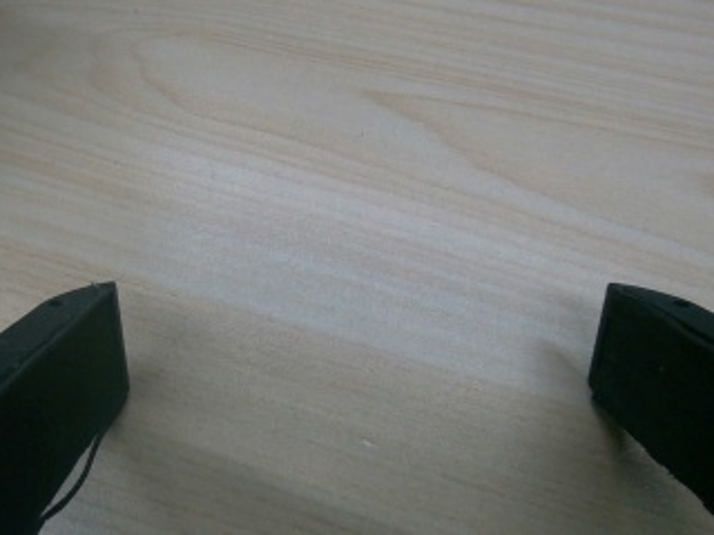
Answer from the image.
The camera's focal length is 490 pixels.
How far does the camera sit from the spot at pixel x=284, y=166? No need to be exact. 12 cm
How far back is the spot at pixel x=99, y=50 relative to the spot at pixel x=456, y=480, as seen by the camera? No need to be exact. 4 cm
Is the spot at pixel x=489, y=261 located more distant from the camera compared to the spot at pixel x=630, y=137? no
